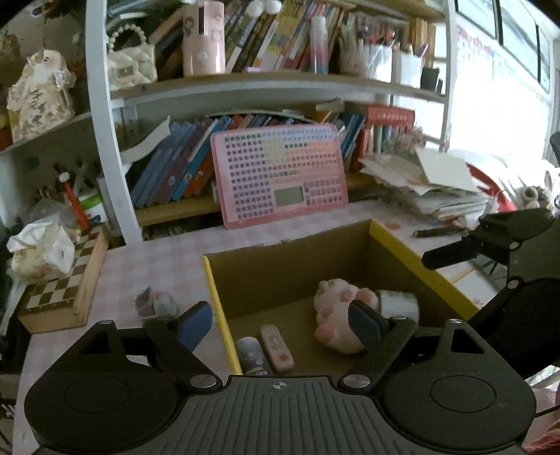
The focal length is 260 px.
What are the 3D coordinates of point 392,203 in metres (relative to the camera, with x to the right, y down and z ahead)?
(0.307, -0.108, 0.681)

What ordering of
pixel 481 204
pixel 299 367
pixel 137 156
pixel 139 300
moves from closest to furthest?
pixel 299 367
pixel 139 300
pixel 137 156
pixel 481 204

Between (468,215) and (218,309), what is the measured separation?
0.665 metres

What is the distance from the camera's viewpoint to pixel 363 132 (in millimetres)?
693

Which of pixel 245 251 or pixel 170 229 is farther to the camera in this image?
pixel 170 229

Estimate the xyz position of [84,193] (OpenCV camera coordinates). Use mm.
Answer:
(-494, -121, 510)

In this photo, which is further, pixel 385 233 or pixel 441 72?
pixel 441 72

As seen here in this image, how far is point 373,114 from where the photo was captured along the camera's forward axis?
0.697m

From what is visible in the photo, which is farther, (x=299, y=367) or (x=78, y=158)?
(x=78, y=158)

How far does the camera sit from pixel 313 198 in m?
0.623

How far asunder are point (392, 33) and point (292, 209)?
530 mm

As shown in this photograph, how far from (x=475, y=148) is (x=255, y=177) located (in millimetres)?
1415

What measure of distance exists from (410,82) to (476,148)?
3.404 ft

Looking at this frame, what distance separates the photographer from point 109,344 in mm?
68

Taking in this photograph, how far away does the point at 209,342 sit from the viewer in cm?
32.4

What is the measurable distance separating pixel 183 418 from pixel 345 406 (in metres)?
0.037

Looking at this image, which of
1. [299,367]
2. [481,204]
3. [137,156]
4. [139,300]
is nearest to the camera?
[299,367]

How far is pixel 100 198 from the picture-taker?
0.520 metres

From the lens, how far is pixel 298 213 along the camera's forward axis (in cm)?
61.4

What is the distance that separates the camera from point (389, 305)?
268 mm

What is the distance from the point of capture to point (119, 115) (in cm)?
55.9

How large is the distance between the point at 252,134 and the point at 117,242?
0.424 meters

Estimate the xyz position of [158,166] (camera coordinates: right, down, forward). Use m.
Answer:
(-0.290, -0.177, 0.550)
